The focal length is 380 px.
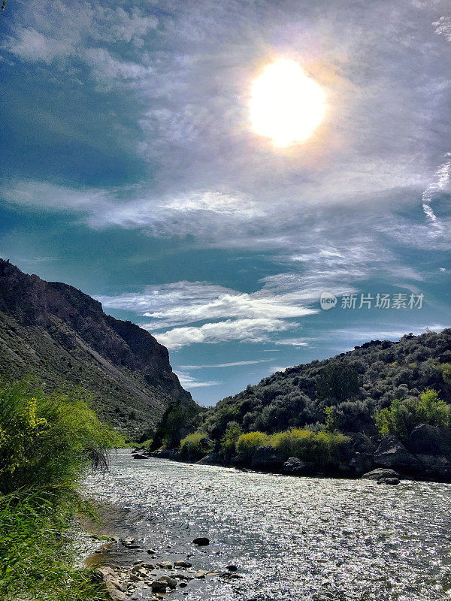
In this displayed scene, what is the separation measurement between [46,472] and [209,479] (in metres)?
34.6

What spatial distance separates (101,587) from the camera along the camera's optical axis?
12.8 meters

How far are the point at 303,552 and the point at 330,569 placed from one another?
2.49 m

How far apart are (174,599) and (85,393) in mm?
12848

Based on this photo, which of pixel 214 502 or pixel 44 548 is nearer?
pixel 44 548

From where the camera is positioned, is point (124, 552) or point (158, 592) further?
point (124, 552)

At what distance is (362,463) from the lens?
49.6 m

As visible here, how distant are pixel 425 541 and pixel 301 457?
36682 millimetres

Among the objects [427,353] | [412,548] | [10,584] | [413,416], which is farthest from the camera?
[427,353]

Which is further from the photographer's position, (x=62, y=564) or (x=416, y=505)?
(x=416, y=505)

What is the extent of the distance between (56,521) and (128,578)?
13.8ft

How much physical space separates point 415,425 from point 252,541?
40.7 metres

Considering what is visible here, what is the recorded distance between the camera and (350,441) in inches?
2126

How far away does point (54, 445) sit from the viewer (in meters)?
15.5

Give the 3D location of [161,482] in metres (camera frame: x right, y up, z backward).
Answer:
(-7.26, -20.83, -43.41)

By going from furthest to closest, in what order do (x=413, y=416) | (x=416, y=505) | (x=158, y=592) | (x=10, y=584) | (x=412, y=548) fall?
(x=413, y=416) → (x=416, y=505) → (x=412, y=548) → (x=158, y=592) → (x=10, y=584)

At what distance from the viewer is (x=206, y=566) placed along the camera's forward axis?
17.1 m

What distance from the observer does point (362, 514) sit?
25.5 m

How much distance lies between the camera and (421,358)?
77.7 m

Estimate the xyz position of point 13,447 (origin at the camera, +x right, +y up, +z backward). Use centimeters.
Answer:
(-689, -479, -1238)

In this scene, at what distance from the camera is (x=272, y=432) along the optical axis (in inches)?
2744

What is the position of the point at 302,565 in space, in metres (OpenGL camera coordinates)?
(3.41, -11.74, -16.83)

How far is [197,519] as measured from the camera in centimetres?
2566
